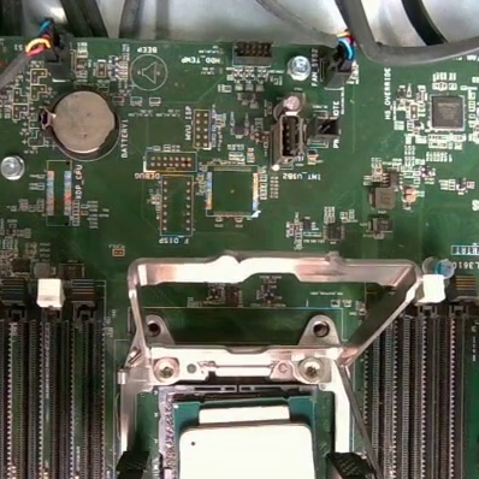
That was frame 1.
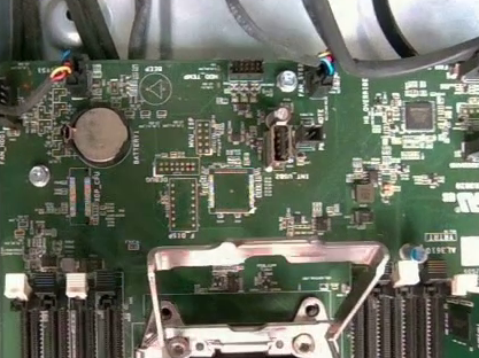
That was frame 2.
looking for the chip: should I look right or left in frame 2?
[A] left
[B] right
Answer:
[B] right
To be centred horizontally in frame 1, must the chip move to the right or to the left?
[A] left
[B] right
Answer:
[A] left
